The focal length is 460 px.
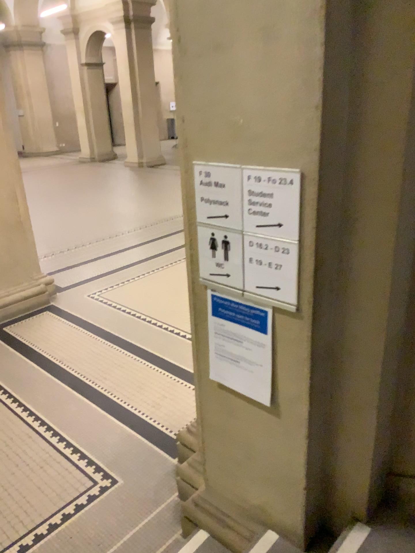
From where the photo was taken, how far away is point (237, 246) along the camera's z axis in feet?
5.10

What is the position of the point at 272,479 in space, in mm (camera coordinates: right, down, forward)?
(261, 831, 1812)

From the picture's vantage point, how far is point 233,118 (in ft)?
4.65

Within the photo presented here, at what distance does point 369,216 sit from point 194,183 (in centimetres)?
60

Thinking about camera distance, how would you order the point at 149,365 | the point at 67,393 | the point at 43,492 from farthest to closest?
the point at 149,365 → the point at 67,393 → the point at 43,492

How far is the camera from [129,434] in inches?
117

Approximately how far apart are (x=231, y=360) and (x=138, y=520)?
3.95 ft

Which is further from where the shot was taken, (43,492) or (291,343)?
(43,492)

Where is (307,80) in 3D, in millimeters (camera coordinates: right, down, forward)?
(270, -513, 1229)

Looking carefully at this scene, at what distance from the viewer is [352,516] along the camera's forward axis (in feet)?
5.80

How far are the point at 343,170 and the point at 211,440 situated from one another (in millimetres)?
1296

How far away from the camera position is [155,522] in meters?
2.33

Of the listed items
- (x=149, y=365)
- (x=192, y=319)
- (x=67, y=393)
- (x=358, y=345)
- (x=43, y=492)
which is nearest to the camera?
(x=358, y=345)

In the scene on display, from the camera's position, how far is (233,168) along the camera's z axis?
4.83 ft

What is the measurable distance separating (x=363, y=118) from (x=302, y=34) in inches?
11.3

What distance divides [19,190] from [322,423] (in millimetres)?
3963

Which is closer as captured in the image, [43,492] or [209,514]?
[209,514]

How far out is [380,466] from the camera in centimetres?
177

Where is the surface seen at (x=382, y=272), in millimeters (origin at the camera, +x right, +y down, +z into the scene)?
(539, 5, 1398)

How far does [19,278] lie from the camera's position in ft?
15.5

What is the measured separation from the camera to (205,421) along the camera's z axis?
6.59 feet

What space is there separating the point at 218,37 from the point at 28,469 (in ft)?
8.45

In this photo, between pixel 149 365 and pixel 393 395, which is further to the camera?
pixel 149 365
